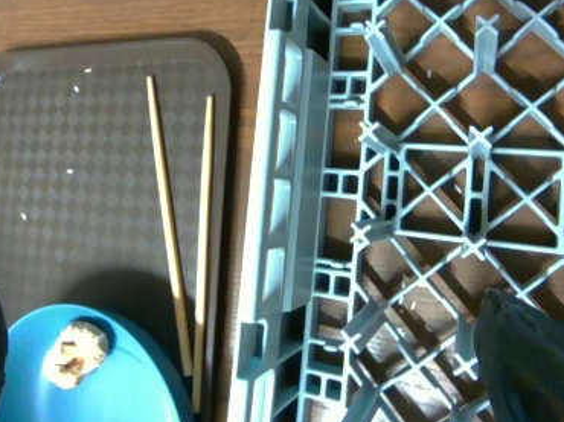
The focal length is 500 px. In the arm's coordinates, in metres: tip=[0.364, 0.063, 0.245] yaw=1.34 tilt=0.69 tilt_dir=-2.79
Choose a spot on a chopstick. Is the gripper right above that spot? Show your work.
Chopstick: pixel (150, 79)
Spot straight below the gripper: (404, 256)
Error right in the image: about -0.198 m
Error up in the image: about 0.137 m
Image right, in the arm's axes = (cos(yaw), sin(yaw)) = (cos(1.34), sin(1.34)) = (0.229, 0.973)
Image up, in the arm's axes = (-sin(yaw), cos(yaw)) = (-0.973, 0.229)
Move = error right * image right + error up * image up = -0.198 * (0.229, 0.973) + 0.137 * (-0.973, 0.229) = (-0.179, -0.161) m
Target = tip + move = (0.364, 0.063) + (-0.179, -0.161) = (0.185, -0.098) m
Distance to move = sqrt((-0.179)^2 + (-0.161)^2) = 0.241 m
Lined up (within 0.02 m)? 0.241 >= 0.02, so no
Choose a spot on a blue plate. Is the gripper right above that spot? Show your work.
Blue plate: pixel (130, 396)
Spot straight below the gripper: (404, 256)
Error right in the image: about -0.213 m
Error up in the image: about -0.118 m
Image right, in the arm's axes = (cos(yaw), sin(yaw)) = (cos(1.34), sin(1.34)) = (0.229, 0.973)
Image up, in the arm's axes = (-sin(yaw), cos(yaw)) = (-0.973, 0.229)
Move = error right * image right + error up * image up = -0.213 * (0.229, 0.973) + (-0.118) * (-0.973, 0.229) = (0.066, -0.234) m
Target = tip + move = (0.364, 0.063) + (0.066, -0.234) = (0.430, -0.171) m
Distance to move = sqrt(0.066^2 + (-0.234)^2) = 0.243 m
Lined up (within 0.02 m)? 0.243 >= 0.02, so no
